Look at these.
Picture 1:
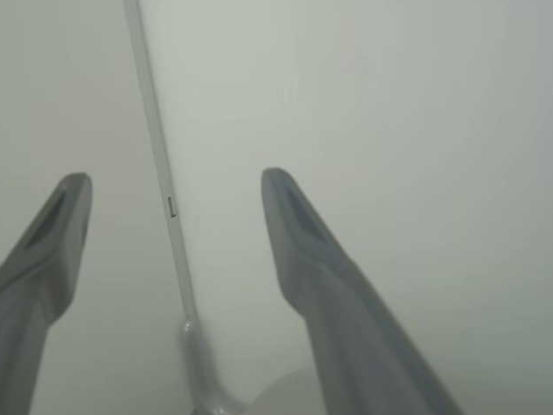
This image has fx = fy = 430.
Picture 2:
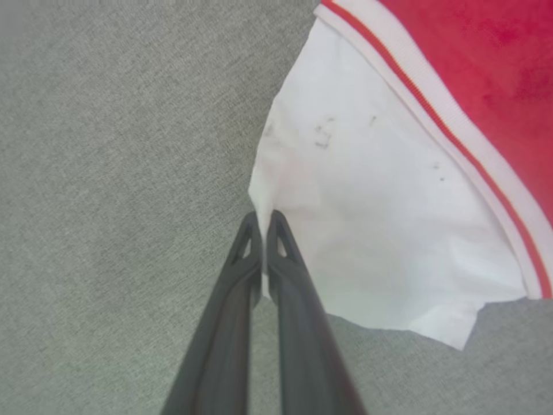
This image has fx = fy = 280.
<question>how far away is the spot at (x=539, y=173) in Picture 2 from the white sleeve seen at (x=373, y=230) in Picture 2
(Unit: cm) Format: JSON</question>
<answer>{"answer_cm": 7.7}</answer>
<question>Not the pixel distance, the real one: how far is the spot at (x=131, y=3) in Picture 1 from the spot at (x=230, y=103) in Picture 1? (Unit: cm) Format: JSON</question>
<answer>{"answer_cm": 22.0}</answer>
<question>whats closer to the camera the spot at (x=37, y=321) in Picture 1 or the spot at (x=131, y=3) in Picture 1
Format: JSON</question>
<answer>{"answer": "spot at (x=37, y=321) in Picture 1"}</answer>
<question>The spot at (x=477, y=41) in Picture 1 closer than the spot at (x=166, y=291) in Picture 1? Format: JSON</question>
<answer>{"answer": true}</answer>
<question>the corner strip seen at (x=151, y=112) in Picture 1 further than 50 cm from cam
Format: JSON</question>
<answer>{"answer": true}</answer>
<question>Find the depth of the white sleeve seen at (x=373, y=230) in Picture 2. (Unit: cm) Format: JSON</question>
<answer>{"answer_cm": 12.9}</answer>
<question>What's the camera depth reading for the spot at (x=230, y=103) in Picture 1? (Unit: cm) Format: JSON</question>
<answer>{"answer_cm": 61.6}</answer>
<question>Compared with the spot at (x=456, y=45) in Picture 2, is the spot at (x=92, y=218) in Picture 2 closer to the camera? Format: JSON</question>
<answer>{"answer": false}</answer>
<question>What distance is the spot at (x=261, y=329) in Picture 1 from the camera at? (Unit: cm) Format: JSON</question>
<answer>{"answer_cm": 75.4}</answer>
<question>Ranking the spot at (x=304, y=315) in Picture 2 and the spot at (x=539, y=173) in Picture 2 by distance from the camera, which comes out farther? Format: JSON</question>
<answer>{"answer": "spot at (x=539, y=173) in Picture 2"}</answer>
